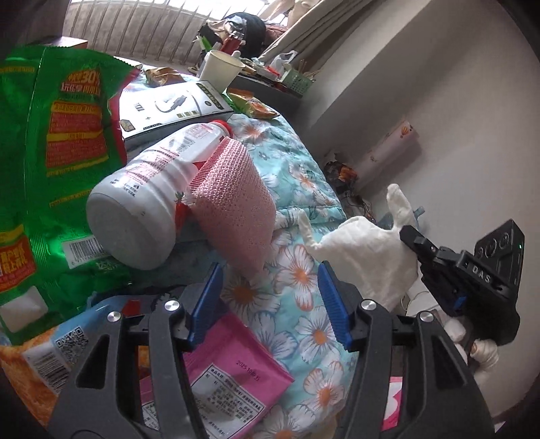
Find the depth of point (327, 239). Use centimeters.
around 21.9 centimeters
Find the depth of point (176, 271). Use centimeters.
around 14.9 centimeters
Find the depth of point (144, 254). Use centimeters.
around 10.5 centimeters
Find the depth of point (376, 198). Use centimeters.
around 158.6 centimeters
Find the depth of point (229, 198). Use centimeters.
around 13.4 centimeters
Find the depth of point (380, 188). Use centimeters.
around 155.0 centimeters
